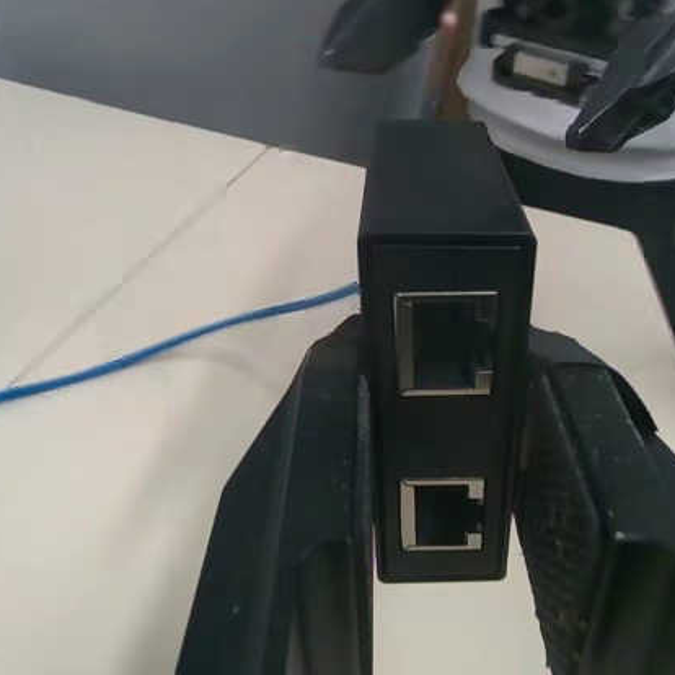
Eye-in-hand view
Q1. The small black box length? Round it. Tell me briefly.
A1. The span of the small black box along its longest direction is 0.07 meters.

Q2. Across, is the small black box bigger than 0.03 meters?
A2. No.

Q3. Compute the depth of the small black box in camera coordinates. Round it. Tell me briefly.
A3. Relative to the camera, the small black box sits at a depth of 0.07 meters.

